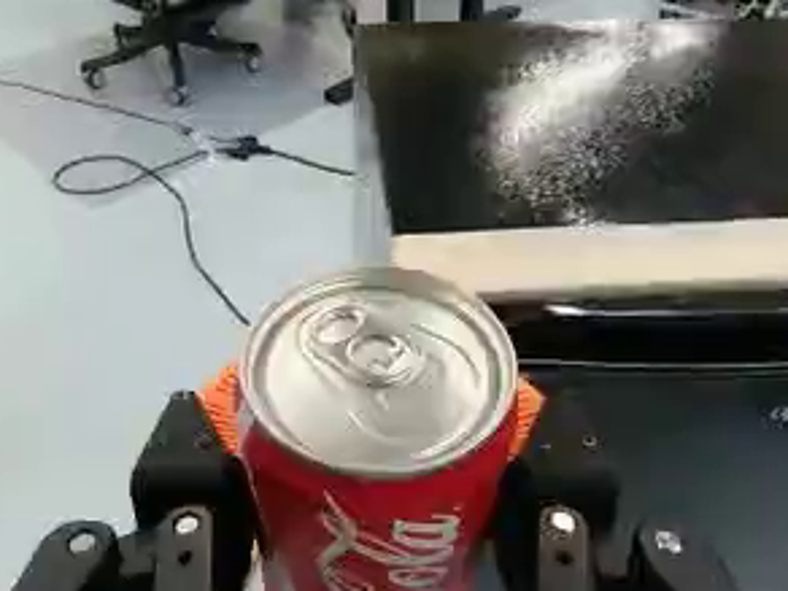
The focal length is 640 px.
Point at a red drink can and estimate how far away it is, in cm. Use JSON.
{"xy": [379, 522], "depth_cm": 12.6}
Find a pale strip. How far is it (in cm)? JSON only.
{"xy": [765, 257], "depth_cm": 36.1}
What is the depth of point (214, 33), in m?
2.470
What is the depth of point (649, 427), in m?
0.359
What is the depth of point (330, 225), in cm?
167.4
